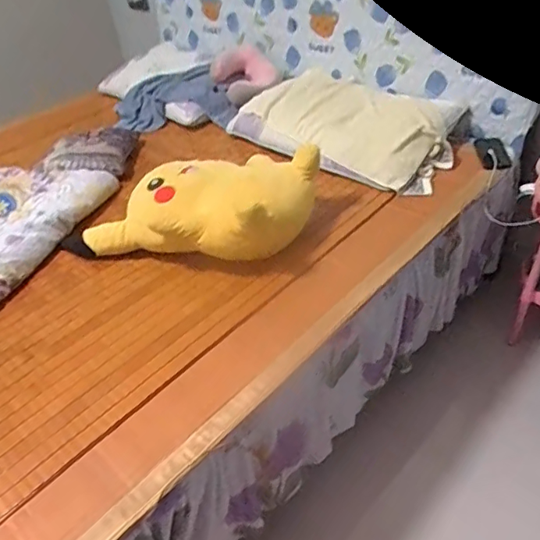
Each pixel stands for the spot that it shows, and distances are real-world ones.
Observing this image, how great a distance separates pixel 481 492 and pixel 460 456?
11.4 centimetres

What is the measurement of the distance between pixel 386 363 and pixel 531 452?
1.999 ft

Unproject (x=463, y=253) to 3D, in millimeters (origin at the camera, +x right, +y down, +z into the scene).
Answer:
(517, -45, 1367)

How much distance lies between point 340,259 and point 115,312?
20.82 inches

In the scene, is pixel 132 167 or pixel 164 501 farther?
pixel 132 167

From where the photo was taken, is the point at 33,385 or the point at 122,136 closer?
the point at 33,385

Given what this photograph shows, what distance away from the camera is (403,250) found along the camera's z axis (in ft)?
3.838

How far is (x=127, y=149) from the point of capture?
1710 mm

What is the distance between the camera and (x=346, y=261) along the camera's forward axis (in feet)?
3.885

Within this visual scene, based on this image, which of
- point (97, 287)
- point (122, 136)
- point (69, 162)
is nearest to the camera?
point (97, 287)

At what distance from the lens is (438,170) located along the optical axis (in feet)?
4.685

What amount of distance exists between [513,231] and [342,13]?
0.920 m

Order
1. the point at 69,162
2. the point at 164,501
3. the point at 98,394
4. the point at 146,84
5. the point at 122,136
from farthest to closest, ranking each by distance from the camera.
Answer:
the point at 146,84 → the point at 122,136 → the point at 69,162 → the point at 98,394 → the point at 164,501

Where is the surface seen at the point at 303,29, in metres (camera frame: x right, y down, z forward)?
(0.123, -0.872, 1.849)

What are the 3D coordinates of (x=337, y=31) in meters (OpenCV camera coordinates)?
(0.234, -0.826, 1.770)

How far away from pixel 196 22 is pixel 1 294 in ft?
5.211

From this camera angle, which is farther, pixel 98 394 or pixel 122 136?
pixel 122 136

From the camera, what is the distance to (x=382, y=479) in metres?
1.690

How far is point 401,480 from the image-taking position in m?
1.673

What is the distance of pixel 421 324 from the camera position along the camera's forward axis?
135.7 cm

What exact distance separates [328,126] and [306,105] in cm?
12.3

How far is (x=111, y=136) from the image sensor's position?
173.5cm

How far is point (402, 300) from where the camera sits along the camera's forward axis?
47.47 inches
